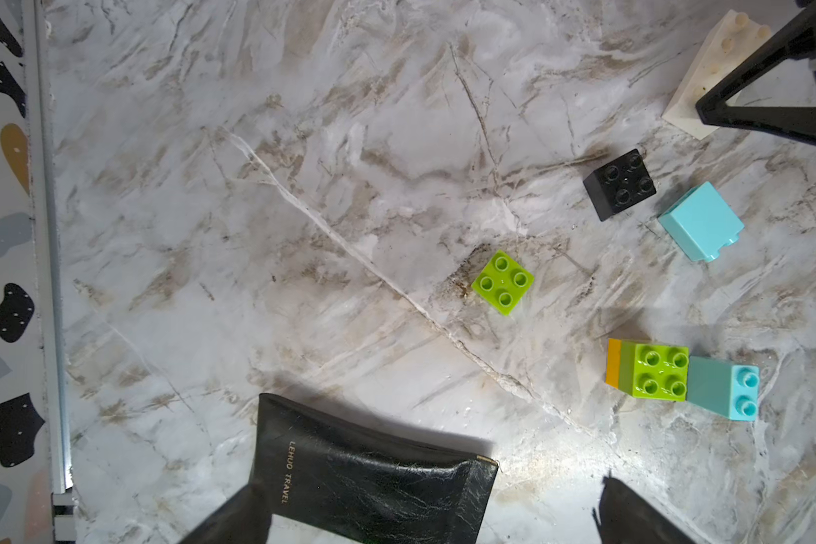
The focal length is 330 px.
**Say whether the black pouch at pixel [375, 494] is less than 0.09 m from the pincer tips.**
No

